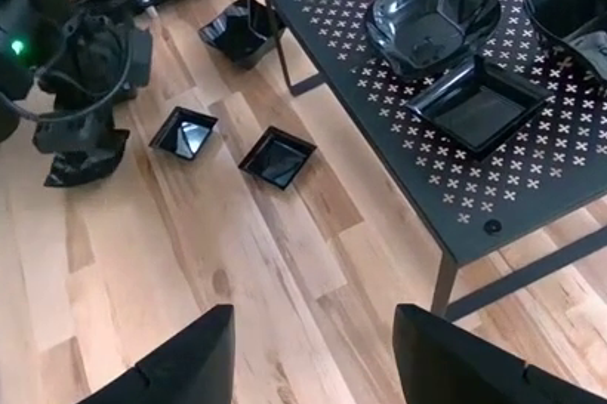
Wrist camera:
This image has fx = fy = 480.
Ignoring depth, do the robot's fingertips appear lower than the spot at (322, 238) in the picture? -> yes
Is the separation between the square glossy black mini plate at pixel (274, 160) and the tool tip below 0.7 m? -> yes
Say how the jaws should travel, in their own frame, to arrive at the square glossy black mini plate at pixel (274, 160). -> 0.013 m to the left / 0.045 m down / 0.414 m forward
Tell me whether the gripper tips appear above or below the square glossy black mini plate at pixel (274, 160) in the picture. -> below
